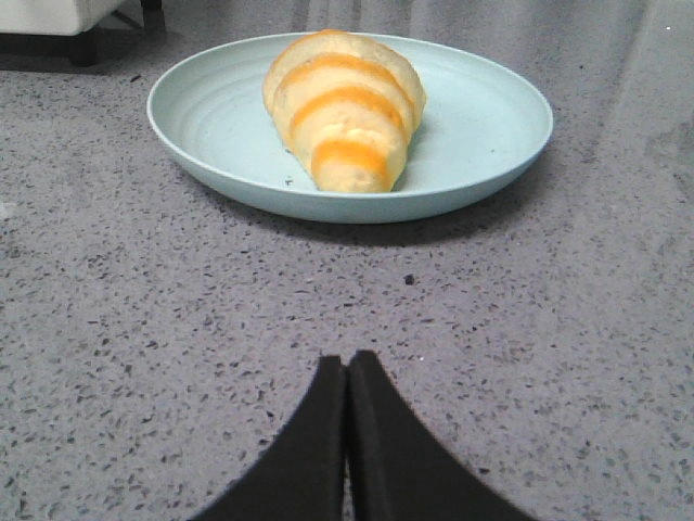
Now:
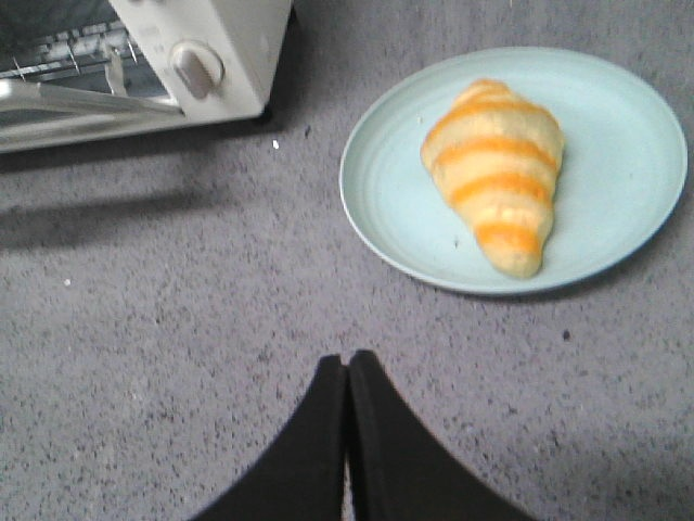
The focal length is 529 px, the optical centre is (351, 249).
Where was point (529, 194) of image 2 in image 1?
[382, 114]
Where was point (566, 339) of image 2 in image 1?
[409, 284]
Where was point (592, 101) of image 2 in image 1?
[457, 91]
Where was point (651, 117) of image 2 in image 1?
[516, 99]
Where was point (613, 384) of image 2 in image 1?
[465, 334]
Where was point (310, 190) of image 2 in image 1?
[116, 122]
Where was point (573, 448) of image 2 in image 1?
hidden
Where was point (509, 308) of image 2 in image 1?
[341, 249]
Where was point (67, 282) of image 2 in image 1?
out of view
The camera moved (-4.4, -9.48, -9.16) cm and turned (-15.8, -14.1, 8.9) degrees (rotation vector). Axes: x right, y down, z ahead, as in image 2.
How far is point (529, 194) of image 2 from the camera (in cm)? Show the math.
Match in image 1: (382, 114)
Lens distortion: small
Without the rotation = (382, 114) rotated by (15.8, 14.1, -8.9) degrees = (492, -84)
Shift in y = -84 − 194 = -278 px
Pixels from centre = -84 − 249 = -333 px
Depth = (focal length × move down − pixels from centre × move ahead) ÷ shift = (529 × (-9.48) − (-333) × (-9.16)) ÷ (-278) = (-5014.92 − 3050.28) ÷ (-278) = -8065.2 ÷ (-278) = 29.0 cm
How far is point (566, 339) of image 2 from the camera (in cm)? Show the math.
Match in image 1: (409, 284)
Lens distortion: small
Without the rotation = (409, 284) rotated by (15.8, 14.1, -8.9) degrees = (544, 113)
Shift in y = 113 − 339 = -226 px
Pixels from centre = 113 − 249 = -136 px
Depth = (focal length × move down − pixels from centre × move ahead) ÷ shift = (529 × (-9.48) − (-136) × (-9.16)) ÷ (-226) = (-5014.92 − 1245.76) ÷ (-226) = -6260.68 ÷ (-226) = 27.7 cm
